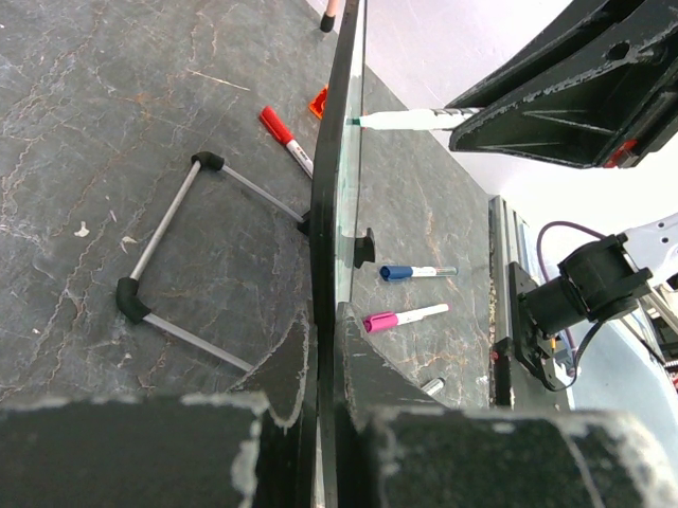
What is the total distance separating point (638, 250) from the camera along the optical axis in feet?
1.665

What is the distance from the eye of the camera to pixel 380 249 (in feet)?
1.500

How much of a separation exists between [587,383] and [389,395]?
66.7 cm

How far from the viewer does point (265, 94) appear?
1.530 ft

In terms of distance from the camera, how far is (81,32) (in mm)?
332

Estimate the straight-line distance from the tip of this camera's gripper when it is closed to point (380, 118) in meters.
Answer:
0.114

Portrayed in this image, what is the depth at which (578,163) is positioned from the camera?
24.3 cm

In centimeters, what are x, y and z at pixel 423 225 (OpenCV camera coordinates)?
(10.1, -3.4, 55.5)

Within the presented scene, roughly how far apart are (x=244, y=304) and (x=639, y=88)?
9.68 inches

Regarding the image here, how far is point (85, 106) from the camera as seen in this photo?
29.8 centimetres

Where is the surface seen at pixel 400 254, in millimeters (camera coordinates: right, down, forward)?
(64, 1, 478)

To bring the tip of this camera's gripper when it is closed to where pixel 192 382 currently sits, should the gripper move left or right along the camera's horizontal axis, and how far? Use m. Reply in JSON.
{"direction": "left", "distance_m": 0.076}

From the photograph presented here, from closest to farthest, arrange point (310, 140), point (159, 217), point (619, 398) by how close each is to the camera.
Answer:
point (159, 217)
point (310, 140)
point (619, 398)

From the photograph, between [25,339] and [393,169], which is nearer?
[25,339]

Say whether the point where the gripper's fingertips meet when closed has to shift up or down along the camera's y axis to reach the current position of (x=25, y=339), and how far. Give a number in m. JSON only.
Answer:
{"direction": "down", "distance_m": 0.020}

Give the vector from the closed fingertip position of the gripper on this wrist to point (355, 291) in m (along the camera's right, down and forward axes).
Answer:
(0.017, 0.013, 0.242)

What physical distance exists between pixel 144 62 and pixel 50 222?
184mm

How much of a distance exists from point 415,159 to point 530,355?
0.305m

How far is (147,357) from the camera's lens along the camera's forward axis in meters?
0.238

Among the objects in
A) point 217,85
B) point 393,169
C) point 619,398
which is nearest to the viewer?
point 217,85

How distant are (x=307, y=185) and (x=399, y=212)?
144 millimetres

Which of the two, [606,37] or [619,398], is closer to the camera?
[606,37]

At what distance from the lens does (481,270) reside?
1.991ft

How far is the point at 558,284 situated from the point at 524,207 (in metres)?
0.319

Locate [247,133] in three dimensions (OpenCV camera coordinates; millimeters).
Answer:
(-82, -107, 407)

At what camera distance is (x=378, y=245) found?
0.458m

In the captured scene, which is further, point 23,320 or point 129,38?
point 129,38
